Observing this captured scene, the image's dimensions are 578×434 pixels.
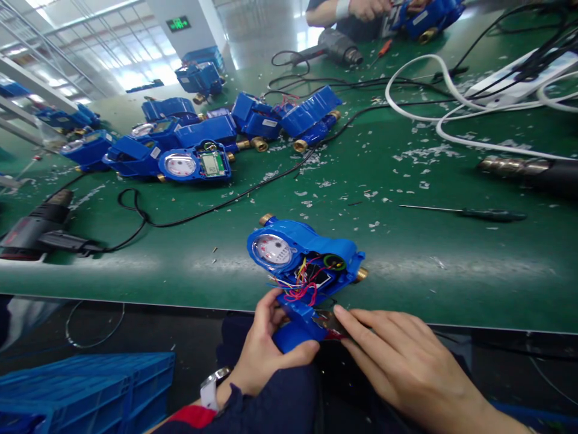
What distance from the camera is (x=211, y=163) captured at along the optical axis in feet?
1.258

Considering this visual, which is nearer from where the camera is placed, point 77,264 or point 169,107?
point 77,264

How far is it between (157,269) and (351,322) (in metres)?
0.357

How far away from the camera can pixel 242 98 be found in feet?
1.329

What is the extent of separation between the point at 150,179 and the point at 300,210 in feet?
1.472

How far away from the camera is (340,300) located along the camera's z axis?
286 mm

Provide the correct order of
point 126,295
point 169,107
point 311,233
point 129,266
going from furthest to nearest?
point 169,107
point 129,266
point 126,295
point 311,233

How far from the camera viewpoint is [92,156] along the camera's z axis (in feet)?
1.605

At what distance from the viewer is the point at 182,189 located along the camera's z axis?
455 mm

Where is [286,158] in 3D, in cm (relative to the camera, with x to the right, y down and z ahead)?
(-0.8, -18.9, 46.5)

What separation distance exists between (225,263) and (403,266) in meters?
0.292

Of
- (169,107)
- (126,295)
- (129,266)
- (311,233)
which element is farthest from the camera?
(169,107)

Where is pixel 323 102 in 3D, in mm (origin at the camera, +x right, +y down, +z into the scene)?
(71, -322, 414)

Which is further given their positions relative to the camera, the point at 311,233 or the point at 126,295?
the point at 126,295

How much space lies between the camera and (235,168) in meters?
0.472

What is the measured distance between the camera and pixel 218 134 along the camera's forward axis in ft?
1.404

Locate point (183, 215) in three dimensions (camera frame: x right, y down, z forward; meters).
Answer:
(-0.244, -0.003, 0.412)

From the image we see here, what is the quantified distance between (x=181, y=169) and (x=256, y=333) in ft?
1.352

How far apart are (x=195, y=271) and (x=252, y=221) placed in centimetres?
16.4

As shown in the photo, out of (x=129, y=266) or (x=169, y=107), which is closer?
(x=129, y=266)

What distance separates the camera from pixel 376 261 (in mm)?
310

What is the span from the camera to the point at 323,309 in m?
0.209

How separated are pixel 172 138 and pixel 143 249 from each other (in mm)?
372
